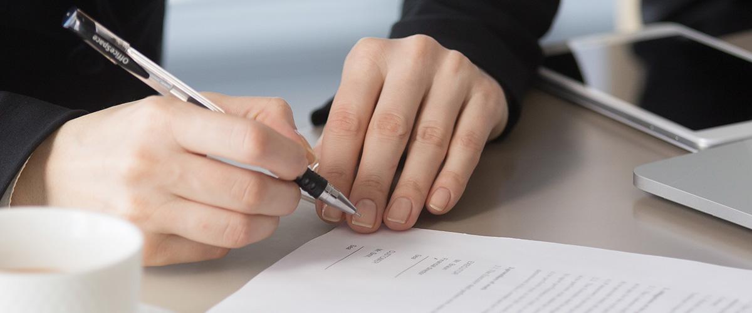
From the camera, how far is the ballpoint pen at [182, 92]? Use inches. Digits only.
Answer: 19.3
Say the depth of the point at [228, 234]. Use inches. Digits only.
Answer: 18.7
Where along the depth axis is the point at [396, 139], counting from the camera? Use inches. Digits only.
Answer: 21.6
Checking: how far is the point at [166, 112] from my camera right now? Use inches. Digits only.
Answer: 18.1
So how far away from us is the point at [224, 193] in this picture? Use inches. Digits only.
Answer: 18.3
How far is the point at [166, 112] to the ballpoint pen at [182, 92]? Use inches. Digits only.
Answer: 1.3
